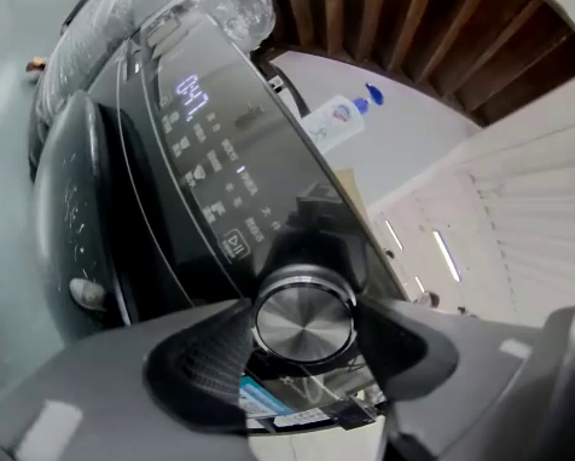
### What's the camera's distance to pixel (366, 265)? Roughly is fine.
Approx. 109 millimetres

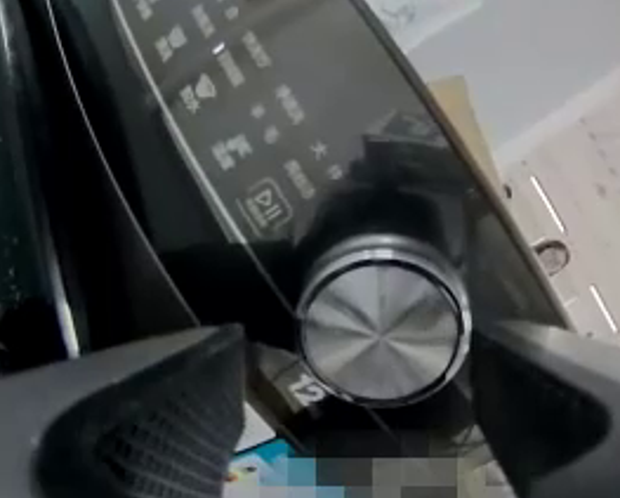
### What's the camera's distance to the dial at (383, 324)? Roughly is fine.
Approx. 127 millimetres

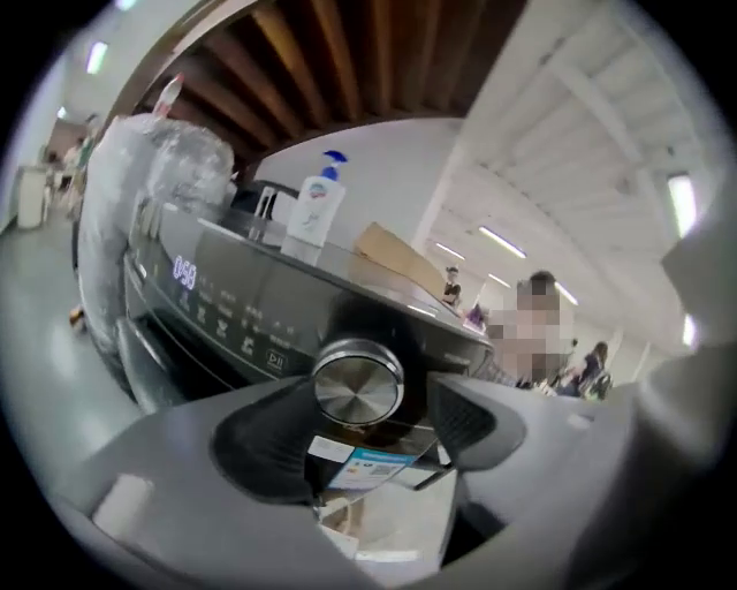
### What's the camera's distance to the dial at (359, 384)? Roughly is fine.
Approx. 104 millimetres

